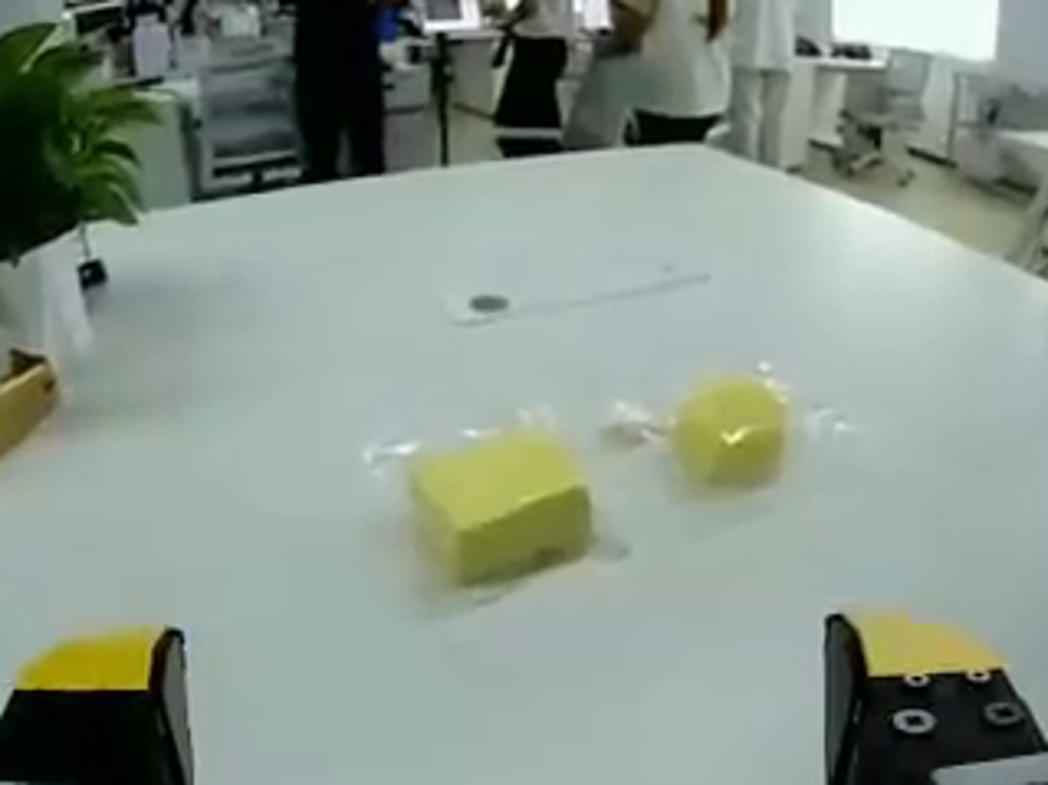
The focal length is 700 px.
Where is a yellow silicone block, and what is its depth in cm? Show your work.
Pixel: (501, 504)
Edge pixels: (422, 532), (582, 482)
Size in the image = sqrt((582 - 422)^2 + (532 - 482)^2) = 168 px
Real size: about 9.4 cm
Distance from the camera = focal length * real size / size in the image = 700 * 9.4 / 168 = 39.2 cm
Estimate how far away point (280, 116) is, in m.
3.166
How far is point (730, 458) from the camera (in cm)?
42.6
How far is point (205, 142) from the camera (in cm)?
305.7
